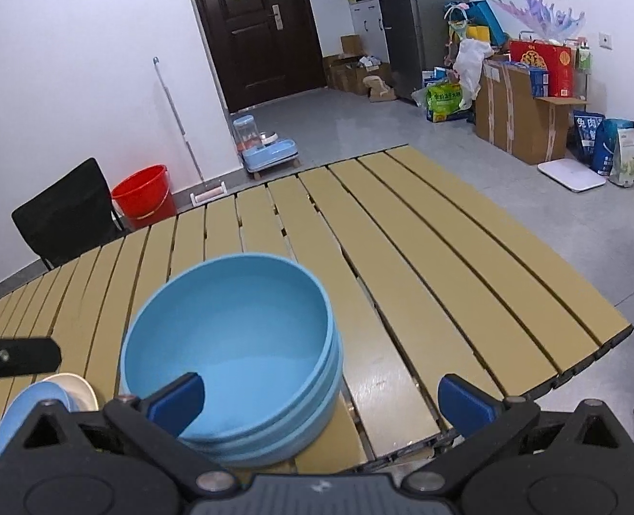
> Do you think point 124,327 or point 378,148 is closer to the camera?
point 124,327
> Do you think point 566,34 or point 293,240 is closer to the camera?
point 293,240
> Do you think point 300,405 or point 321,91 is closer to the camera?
point 300,405
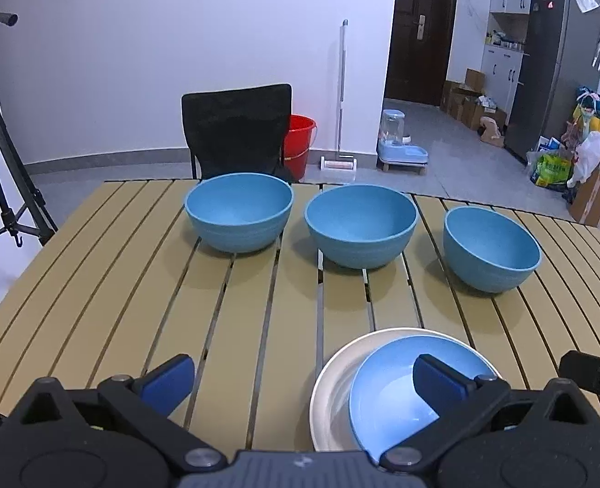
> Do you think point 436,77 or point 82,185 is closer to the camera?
point 82,185
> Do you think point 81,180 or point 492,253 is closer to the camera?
point 492,253
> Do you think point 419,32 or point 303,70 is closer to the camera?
point 303,70
